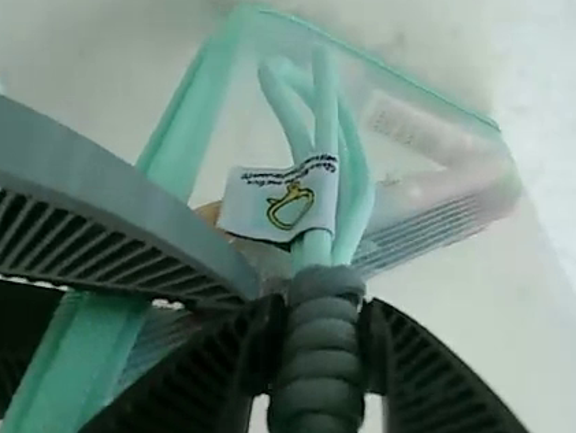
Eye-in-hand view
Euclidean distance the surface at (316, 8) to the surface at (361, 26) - 2.1 centimetres
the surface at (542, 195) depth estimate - 28.7 centimetres
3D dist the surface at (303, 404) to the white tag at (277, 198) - 5.9 centimetres
